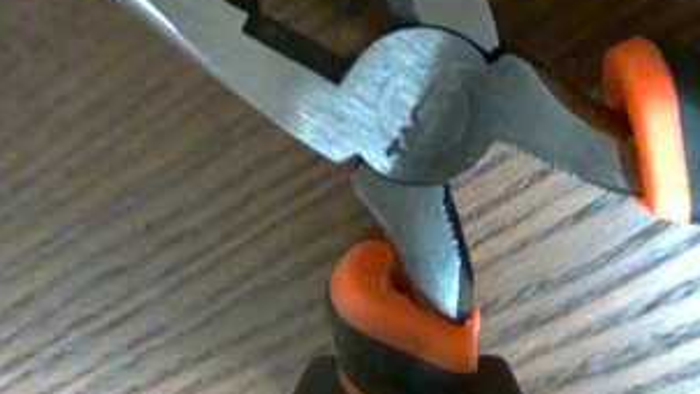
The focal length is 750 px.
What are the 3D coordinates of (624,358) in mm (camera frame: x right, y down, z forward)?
(38, 22, 105)

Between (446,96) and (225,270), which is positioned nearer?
(446,96)

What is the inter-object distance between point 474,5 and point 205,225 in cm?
4.7

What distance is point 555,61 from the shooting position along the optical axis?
8.7cm

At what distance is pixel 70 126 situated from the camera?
0.095 m

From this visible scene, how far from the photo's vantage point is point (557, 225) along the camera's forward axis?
0.317 ft

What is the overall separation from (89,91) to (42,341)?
38mm

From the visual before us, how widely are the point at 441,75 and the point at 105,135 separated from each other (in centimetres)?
4.5

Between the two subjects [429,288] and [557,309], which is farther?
[557,309]

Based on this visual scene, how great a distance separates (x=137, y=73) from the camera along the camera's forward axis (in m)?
0.091

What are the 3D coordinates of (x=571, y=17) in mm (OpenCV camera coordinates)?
(26, -21, 85)

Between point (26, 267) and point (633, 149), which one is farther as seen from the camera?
point (26, 267)

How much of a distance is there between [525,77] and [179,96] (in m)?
0.043

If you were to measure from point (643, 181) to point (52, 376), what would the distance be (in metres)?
0.084

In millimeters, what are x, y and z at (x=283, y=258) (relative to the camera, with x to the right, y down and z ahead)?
(-8, 8, 101)

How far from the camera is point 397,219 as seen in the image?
8.0cm

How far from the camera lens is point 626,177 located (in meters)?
0.076

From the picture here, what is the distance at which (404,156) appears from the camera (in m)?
0.076

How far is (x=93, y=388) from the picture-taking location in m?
0.112

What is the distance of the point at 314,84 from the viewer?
7.5 cm
